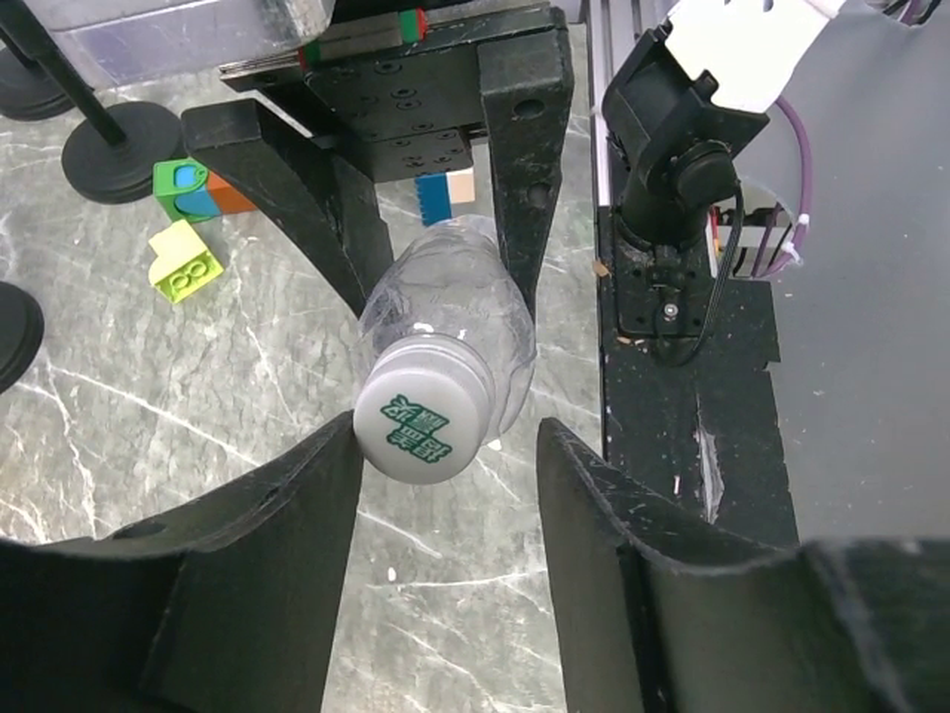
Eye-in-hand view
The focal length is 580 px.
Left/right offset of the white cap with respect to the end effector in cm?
left 0.4
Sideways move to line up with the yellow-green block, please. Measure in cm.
left 21.7
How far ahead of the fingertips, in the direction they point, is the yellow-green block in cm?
25.3
